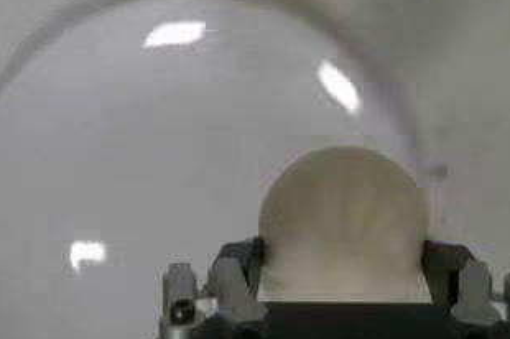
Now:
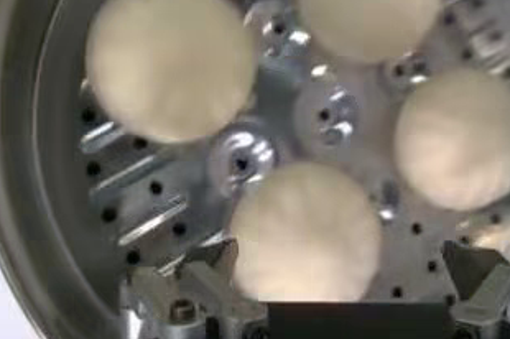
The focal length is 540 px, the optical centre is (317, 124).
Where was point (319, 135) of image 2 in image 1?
out of view
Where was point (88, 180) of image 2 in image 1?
out of view
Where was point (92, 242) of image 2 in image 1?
out of view
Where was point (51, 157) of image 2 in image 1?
out of view
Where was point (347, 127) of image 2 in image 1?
out of view
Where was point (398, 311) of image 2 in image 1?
on the gripper
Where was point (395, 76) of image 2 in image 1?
out of view
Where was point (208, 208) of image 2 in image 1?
out of view
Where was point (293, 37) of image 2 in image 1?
out of view
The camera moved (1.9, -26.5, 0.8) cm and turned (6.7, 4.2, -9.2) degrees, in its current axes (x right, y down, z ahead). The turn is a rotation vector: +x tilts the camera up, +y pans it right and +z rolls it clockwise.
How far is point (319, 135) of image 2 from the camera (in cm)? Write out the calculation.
Match in image 1: out of view, so can't triangulate
Estimated depth ≈ 28.4 cm
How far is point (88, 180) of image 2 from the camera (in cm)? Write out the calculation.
Match in image 1: out of view, so can't triangulate
Estimated depth ≈ 25.3 cm
